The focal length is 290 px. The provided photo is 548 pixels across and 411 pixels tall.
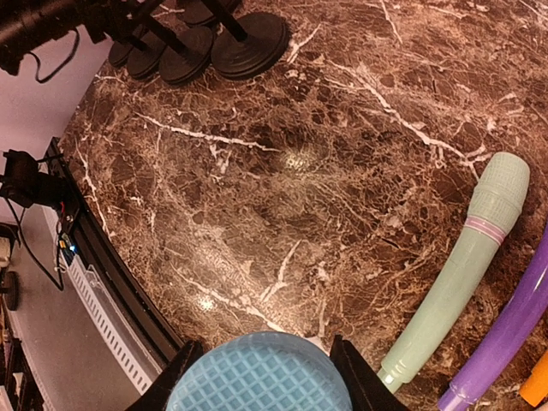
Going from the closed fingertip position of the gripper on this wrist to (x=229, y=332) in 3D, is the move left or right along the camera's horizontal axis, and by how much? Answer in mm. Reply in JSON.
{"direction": "left", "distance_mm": 40}

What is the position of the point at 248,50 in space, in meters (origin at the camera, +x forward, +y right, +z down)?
(0.337, -0.022, -0.198)

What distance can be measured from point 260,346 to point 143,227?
346 mm

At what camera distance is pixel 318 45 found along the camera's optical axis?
0.311 m

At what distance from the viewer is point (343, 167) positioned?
10.73 inches

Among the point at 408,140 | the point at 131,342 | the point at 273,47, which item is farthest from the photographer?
the point at 131,342

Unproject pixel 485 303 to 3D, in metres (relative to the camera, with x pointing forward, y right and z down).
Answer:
(0.192, 0.187, 0.083)

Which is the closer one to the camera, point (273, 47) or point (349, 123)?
point (349, 123)

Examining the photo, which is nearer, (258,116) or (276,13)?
(258,116)

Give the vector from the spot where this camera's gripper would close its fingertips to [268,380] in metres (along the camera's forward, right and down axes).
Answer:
(-0.032, 0.000, -0.010)

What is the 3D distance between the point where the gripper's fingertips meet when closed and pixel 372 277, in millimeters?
175

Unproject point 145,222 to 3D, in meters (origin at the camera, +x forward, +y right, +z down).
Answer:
(0.372, -0.161, 0.021)

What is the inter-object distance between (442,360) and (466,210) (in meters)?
0.132

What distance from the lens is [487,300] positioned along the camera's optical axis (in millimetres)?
192

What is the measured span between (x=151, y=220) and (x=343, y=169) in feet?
0.827

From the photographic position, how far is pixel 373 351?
0.226 meters

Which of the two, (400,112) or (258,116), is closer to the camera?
(400,112)

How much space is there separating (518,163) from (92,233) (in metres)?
0.555

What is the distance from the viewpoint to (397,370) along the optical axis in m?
0.190

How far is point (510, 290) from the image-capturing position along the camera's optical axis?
0.184 metres

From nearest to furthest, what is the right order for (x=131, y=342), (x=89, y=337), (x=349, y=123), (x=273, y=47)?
(x=349, y=123), (x=273, y=47), (x=131, y=342), (x=89, y=337)

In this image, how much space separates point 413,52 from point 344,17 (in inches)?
3.99

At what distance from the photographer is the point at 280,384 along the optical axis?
0.061 m

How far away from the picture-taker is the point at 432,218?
0.228 meters

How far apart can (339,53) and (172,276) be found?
32.7 cm

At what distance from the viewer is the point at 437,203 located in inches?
8.97

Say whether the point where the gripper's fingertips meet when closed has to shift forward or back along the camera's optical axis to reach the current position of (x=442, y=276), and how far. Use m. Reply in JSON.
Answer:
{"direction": "forward", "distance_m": 0.102}
